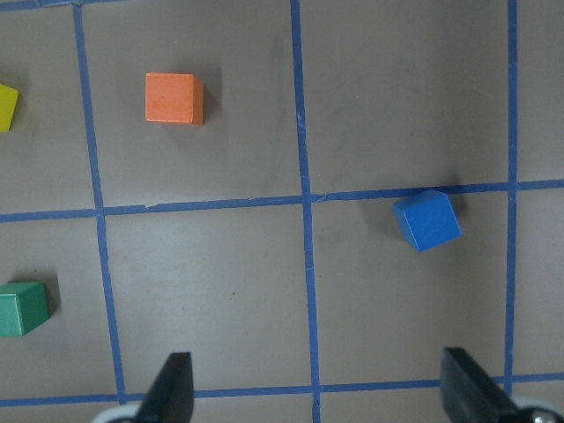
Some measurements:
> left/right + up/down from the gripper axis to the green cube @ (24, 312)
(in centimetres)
left 30.5cm and down 8.8cm
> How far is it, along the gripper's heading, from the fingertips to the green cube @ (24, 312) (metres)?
around 0.290m
